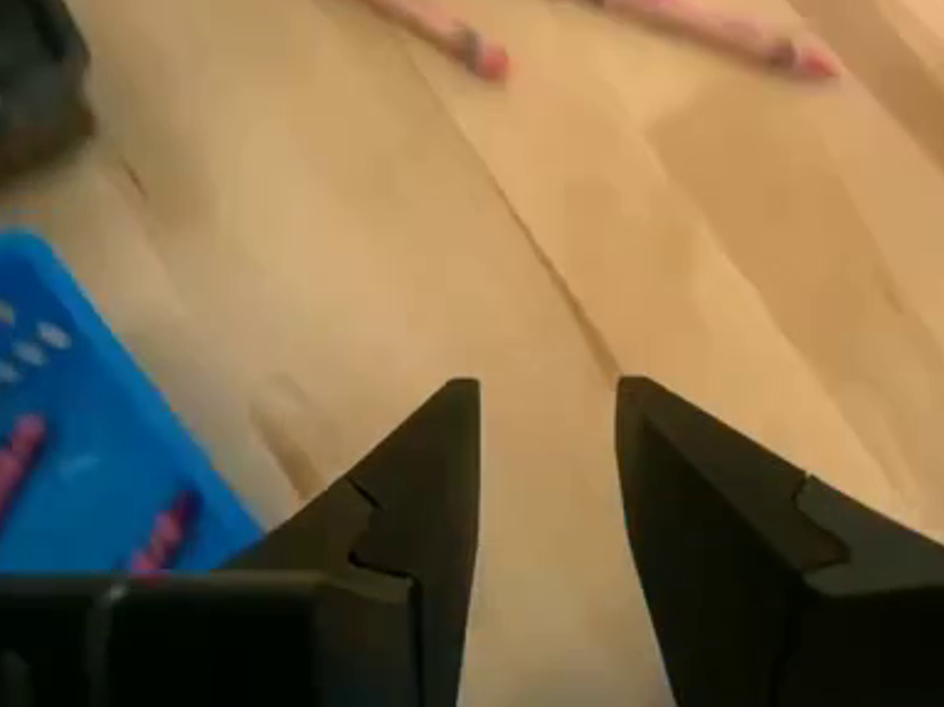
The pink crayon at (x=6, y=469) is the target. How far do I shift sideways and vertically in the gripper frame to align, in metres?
0.129 metres left, then 0.061 metres down
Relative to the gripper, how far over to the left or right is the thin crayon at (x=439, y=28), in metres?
0.023 metres left
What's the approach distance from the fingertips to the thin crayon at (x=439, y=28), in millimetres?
152 millimetres
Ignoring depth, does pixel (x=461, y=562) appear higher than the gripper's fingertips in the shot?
no
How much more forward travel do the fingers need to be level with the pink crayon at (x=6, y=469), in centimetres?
7.2 centimetres
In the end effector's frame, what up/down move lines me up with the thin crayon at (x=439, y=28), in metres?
0.039 metres up
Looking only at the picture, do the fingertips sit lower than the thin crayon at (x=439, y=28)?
yes
